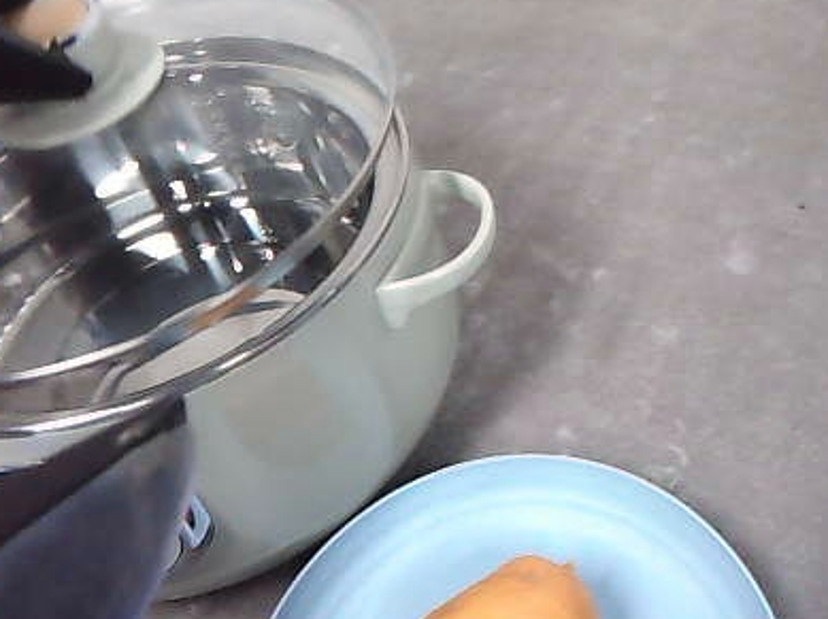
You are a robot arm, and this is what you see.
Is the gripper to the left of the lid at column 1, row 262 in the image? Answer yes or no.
No
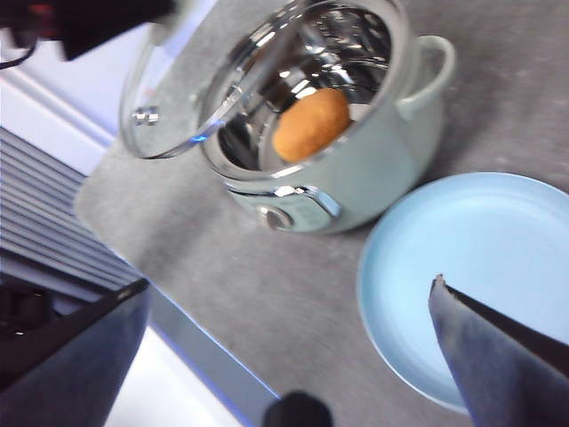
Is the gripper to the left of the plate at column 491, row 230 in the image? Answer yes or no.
Yes
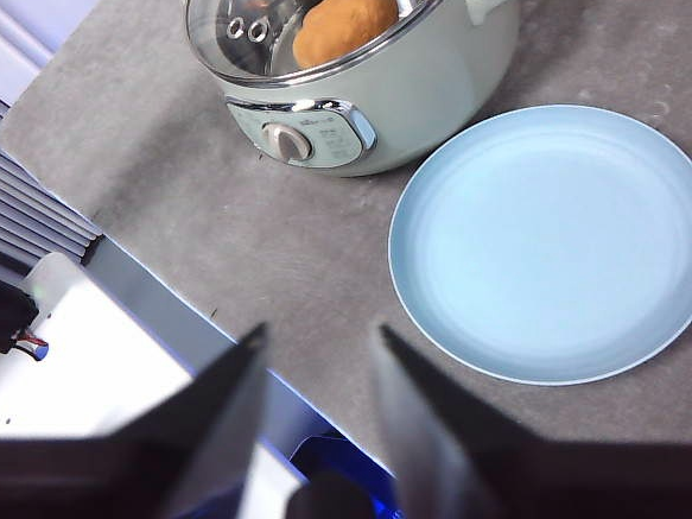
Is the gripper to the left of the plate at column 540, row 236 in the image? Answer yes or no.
Yes
